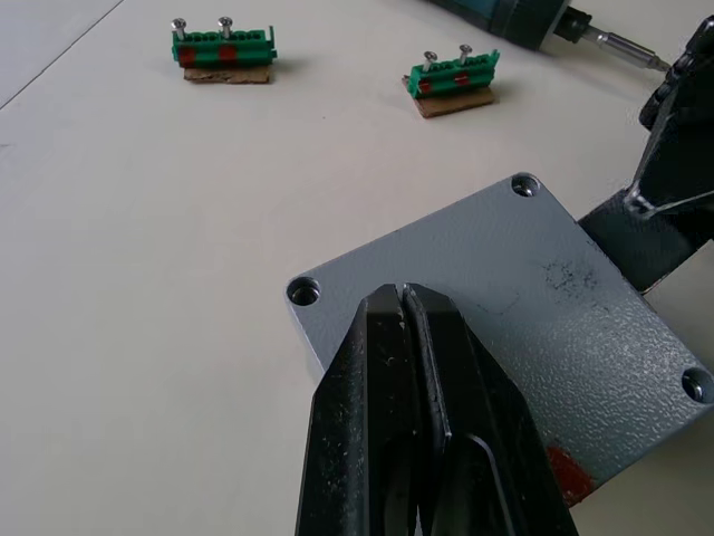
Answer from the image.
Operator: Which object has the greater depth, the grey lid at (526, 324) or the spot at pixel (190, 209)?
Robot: the spot at pixel (190, 209)
